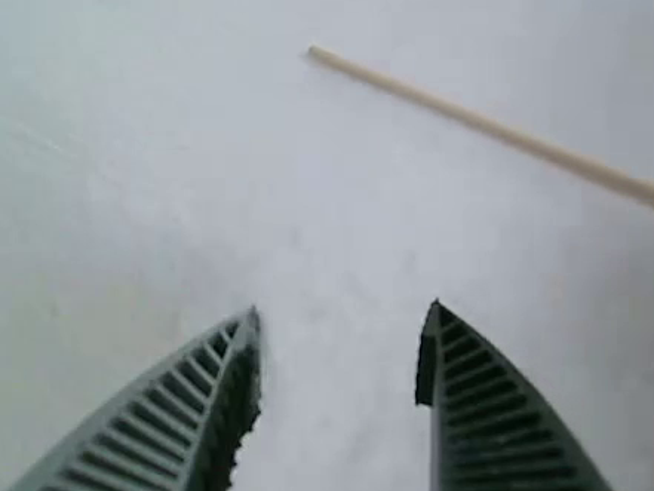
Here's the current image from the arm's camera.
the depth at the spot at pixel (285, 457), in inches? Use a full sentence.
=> Looking through the camera, the spot at pixel (285, 457) is about 8.5 inches away.
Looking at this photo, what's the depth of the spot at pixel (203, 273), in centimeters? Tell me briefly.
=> The depth of the spot at pixel (203, 273) is 24.4 centimeters.
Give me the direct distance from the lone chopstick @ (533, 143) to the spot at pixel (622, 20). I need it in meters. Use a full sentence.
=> The direct distance between the lone chopstick @ (533, 143) and the spot at pixel (622, 20) works out to 0.081 meters.
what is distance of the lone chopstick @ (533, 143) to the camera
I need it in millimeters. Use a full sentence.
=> In this image, the depth of the lone chopstick @ (533, 143) is roughly 267 millimeters.
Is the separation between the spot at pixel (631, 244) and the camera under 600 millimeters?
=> yes
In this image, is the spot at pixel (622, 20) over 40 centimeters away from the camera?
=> no
